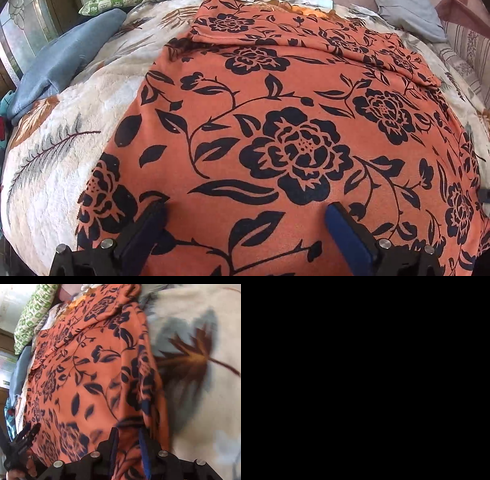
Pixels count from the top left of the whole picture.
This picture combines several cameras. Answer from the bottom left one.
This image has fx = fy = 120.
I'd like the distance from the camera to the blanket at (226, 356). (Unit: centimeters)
About 8.4 cm
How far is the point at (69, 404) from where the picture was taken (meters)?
About 0.176 m
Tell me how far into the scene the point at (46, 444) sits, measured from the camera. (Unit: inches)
About 8.6 in
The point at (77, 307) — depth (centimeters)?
About 32.1 cm
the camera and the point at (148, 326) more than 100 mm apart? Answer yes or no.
Yes
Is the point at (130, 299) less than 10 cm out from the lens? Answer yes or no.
No
